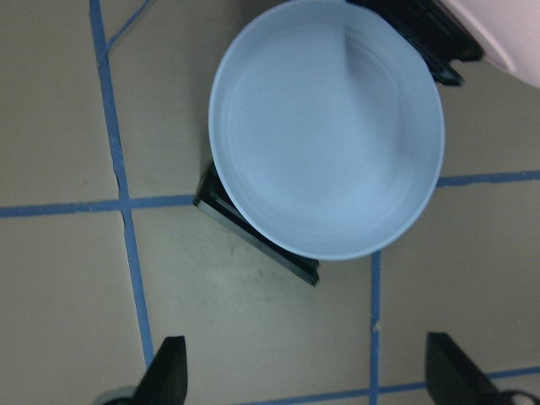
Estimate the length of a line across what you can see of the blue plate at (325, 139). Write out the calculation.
Real size: about 19.8 cm
Edge pixels: (208, 130), (445, 130)
Size in the image = 445 - 208 = 237 px
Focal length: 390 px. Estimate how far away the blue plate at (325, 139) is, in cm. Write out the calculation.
Depth = focal length * real size / size in the image = 390 * 19.8 / 237 = 32.6 cm
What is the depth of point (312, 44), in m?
0.32
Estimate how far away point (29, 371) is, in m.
0.39
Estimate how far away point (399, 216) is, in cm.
33.9
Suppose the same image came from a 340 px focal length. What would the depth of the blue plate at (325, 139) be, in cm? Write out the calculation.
Depth = focal length * real size / size in the image = 340 * 19.8 / 237 = 28.4 cm
